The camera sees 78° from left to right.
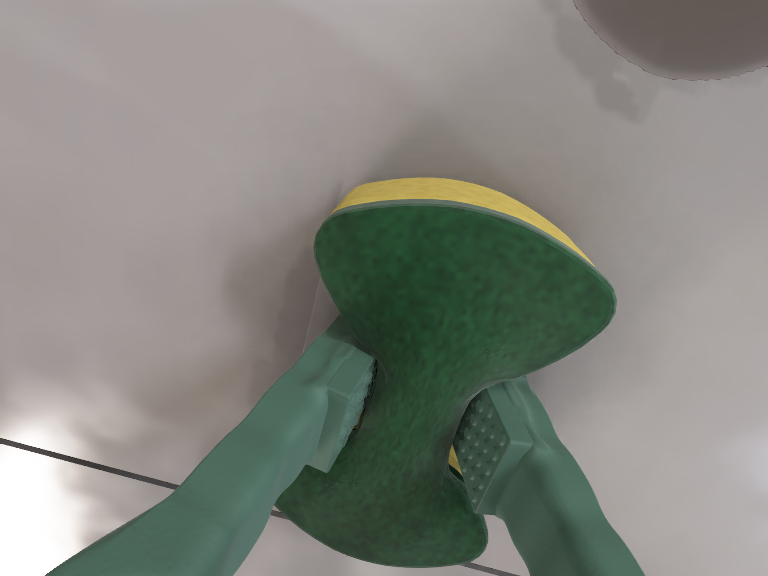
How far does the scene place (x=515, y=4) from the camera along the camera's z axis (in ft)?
0.34

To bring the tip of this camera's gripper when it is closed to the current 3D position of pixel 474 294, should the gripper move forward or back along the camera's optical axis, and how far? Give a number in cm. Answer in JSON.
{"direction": "back", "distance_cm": 3.8}

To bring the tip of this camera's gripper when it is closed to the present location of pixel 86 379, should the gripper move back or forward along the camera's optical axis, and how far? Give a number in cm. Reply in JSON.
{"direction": "forward", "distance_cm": 2.2}

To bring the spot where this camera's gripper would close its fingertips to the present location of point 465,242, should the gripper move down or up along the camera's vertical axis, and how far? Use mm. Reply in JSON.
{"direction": "up", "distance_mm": 29}

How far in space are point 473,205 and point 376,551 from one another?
9.5 centimetres

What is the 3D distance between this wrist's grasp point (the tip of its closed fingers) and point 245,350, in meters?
0.05

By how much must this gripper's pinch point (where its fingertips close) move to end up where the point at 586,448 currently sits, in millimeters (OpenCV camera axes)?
(54, 31, 16)

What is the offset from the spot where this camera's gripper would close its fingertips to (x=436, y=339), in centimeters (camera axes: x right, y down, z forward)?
(0.1, -0.9, -3.5)

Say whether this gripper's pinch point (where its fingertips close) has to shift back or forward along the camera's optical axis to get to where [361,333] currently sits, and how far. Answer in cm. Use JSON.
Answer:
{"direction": "back", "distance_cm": 2.9}

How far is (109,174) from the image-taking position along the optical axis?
0.416 feet

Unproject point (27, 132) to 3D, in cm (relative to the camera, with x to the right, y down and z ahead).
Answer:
(-9.3, -4.1, 12.4)

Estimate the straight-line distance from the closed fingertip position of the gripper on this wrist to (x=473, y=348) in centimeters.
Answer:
3.6

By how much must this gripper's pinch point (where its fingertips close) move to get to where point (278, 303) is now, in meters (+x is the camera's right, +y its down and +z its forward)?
(-0.041, -0.015, 0.004)

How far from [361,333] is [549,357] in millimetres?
41

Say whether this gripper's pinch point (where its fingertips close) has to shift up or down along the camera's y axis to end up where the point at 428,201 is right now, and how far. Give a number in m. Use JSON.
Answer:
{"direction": "up", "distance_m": 0.037}

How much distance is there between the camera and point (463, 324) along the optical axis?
0.10 m

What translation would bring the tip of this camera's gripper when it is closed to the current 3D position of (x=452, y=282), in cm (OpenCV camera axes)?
(0.4, -2.1, -3.9)

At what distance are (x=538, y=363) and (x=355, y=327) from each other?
4.1cm

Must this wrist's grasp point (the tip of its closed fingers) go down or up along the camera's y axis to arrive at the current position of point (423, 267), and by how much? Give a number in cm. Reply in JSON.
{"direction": "up", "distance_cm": 2.4}

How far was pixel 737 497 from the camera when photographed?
152mm
